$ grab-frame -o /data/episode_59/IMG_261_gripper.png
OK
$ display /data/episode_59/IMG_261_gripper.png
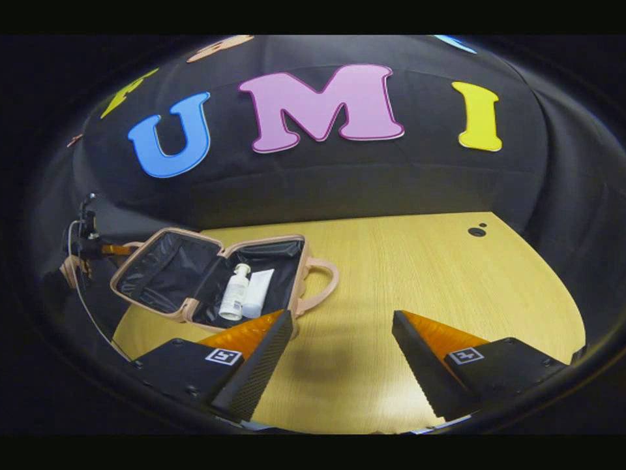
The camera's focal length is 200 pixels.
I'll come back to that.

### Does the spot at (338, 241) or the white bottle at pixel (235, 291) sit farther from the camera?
The spot at (338, 241)

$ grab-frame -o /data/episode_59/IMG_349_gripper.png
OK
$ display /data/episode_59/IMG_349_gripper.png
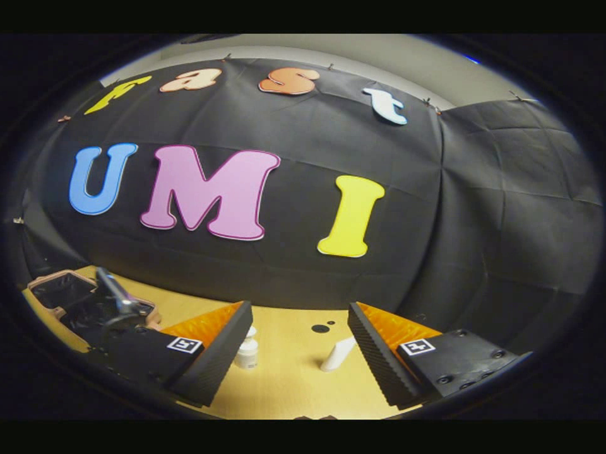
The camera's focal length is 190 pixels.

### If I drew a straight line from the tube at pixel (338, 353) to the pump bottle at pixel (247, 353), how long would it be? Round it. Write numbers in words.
Eighteen centimetres

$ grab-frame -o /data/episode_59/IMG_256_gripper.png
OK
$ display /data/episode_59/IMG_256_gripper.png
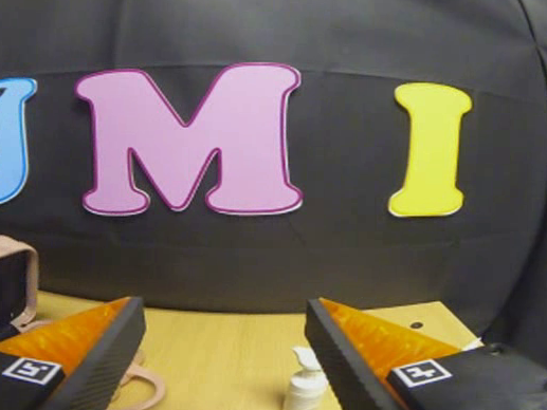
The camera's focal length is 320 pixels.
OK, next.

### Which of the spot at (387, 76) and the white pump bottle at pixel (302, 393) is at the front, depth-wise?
The white pump bottle at pixel (302, 393)

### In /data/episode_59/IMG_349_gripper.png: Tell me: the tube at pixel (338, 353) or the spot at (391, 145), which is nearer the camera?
The tube at pixel (338, 353)

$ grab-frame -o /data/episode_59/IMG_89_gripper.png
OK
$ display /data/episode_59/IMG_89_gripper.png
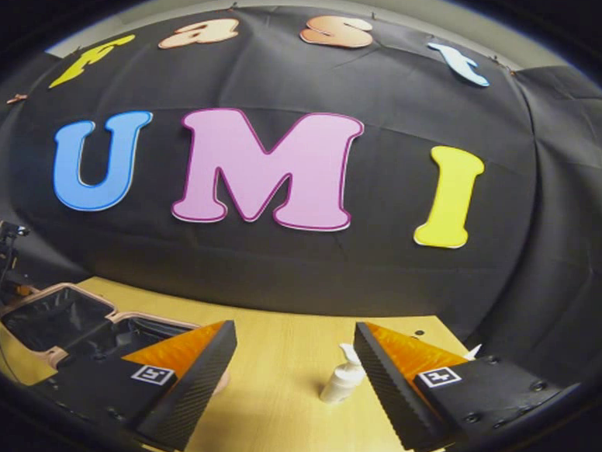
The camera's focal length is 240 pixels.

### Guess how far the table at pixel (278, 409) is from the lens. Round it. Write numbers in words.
Twenty-six centimetres

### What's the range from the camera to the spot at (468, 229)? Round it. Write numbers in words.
Forty-nine centimetres

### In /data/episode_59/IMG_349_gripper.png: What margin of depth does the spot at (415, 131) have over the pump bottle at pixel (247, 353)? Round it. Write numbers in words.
Twenty-six centimetres

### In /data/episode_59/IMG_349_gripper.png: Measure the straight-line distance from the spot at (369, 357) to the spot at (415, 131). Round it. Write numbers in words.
Seventy-seven centimetres

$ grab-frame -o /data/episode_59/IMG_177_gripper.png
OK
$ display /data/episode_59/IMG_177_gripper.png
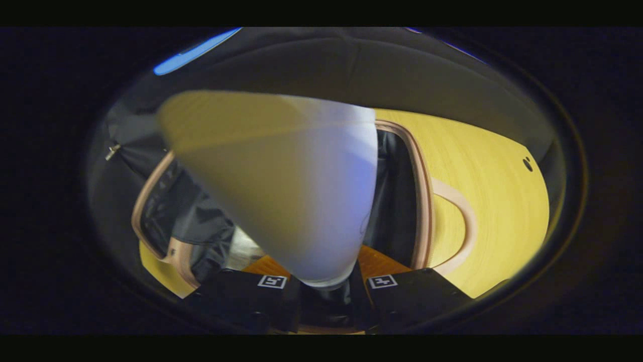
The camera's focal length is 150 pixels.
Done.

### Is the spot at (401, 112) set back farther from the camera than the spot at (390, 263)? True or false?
True

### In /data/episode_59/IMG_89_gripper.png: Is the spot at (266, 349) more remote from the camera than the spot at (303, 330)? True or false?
False

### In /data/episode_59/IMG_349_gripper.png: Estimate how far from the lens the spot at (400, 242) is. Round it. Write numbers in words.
Sixty centimetres

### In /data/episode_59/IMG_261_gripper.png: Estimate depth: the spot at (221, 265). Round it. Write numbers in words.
Forty-six centimetres

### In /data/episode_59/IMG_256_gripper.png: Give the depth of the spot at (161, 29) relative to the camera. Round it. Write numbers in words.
Thirty-nine centimetres

